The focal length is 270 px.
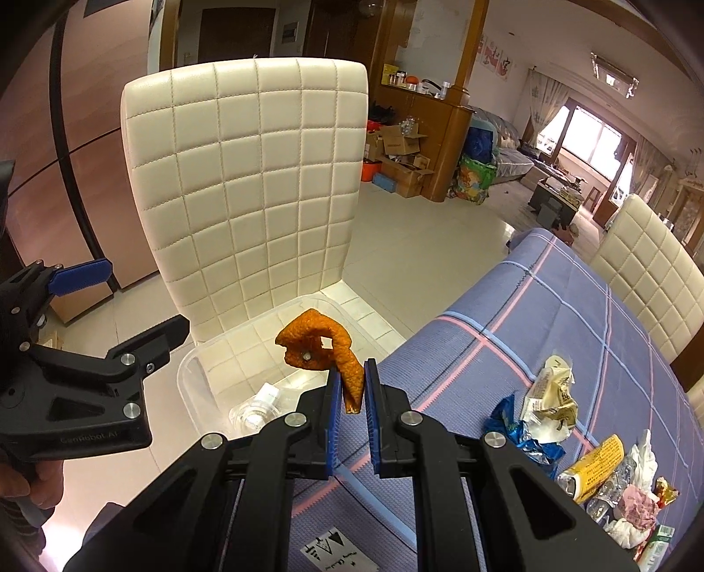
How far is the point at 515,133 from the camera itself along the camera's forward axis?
12.402 feet

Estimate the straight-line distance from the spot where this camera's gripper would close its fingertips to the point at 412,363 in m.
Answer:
0.086

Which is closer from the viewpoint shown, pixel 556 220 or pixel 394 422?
pixel 394 422

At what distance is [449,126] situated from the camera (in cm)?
165.6

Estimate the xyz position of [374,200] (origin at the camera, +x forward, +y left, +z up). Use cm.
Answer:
(195.2, -17.4, 74.4)

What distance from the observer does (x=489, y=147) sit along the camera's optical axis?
79.80 inches

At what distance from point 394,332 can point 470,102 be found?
3913mm

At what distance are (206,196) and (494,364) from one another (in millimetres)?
401

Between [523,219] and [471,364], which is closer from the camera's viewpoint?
[471,364]

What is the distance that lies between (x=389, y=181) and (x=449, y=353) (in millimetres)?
2133

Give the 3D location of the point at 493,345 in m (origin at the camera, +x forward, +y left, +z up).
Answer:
(0.219, -0.127, -0.042)

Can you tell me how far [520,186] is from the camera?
3225mm

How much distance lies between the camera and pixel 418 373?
0.193 m

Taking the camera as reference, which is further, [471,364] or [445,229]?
[445,229]

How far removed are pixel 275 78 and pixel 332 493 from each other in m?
0.461

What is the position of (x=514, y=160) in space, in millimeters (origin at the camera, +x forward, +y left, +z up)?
(2888, -2253, 1916)

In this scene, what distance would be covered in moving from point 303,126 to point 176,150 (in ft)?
0.636

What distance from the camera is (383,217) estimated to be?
180.7 cm

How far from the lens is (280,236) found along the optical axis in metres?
0.462

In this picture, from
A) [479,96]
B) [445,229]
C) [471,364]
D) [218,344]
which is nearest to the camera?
[471,364]

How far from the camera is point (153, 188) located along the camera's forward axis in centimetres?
25.4

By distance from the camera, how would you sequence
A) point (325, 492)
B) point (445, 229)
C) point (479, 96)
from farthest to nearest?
point (479, 96)
point (445, 229)
point (325, 492)

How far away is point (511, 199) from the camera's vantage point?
270.1 centimetres

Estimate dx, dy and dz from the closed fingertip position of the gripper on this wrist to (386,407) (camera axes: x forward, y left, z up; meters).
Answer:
(-0.044, -0.010, 0.001)

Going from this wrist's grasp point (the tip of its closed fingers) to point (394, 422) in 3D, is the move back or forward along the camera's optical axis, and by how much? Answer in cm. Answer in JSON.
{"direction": "back", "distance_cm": 5.1}

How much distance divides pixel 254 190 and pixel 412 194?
1.973 m

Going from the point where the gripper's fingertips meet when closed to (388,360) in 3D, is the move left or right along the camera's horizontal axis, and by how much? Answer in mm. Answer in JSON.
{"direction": "right", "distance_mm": 28}
